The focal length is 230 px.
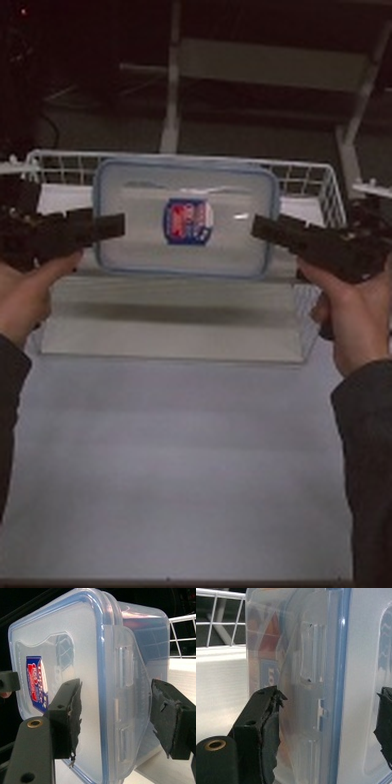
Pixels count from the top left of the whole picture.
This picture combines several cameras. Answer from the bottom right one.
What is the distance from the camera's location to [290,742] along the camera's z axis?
0.13 metres

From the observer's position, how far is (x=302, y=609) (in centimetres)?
9.9

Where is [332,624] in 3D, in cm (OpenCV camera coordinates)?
(1.5, -2.3, 8.9)

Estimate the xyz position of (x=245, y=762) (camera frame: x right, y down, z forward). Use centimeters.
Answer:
(-1.6, 2.5, 7.5)

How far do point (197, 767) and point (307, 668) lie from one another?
0.06 meters

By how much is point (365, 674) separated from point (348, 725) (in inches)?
1.09

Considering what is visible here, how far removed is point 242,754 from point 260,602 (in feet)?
0.30

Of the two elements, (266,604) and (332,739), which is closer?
(332,739)

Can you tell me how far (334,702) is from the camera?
0.09 metres

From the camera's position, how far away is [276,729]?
0.295 ft

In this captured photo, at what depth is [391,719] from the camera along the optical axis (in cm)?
8.9

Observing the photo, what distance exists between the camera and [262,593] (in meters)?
0.13

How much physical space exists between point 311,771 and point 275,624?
78 mm

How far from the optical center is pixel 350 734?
0.11m

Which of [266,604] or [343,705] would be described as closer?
[343,705]

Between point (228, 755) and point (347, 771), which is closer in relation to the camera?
point (228, 755)

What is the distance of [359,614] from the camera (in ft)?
0.31
